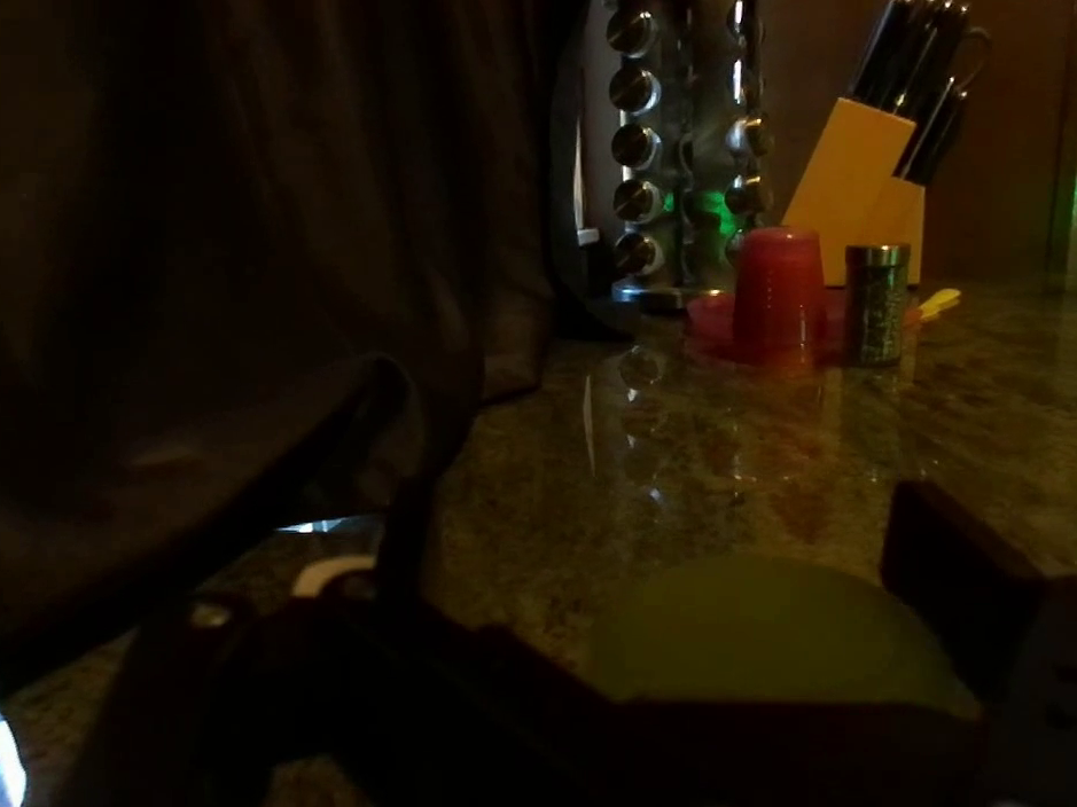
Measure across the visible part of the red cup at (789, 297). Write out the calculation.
Real size: about 7.1 cm
Opposite edges: (734, 296), (827, 299)
Size in the image = sqrt((827 - 734)^2 + (299 - 296)^2) = 93 px
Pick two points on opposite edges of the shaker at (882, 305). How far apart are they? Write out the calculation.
Real size: about 4.1 cm
Opposite edges: (846, 305), (904, 306)
Size in the image = sqrt((904 - 846)^2 + (306 - 305)^2) = 58 px
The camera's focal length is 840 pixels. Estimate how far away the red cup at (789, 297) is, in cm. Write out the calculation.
Depth = focal length * real size / size in the image = 840 * 7.1 / 93 = 64.1 cm
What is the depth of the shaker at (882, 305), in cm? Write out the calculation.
Depth = focal length * real size / size in the image = 840 * 4.1 / 58 = 59.4 cm
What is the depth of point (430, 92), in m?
0.775
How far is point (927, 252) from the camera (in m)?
1.032
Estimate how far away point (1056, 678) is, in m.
0.090
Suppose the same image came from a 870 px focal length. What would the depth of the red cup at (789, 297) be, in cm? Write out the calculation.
Depth = focal length * real size / size in the image = 870 * 7.1 / 93 = 66.4 cm
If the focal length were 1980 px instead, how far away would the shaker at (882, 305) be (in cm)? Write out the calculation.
Depth = focal length * real size / size in the image = 1980 * 4.1 / 58 = 140.0 cm
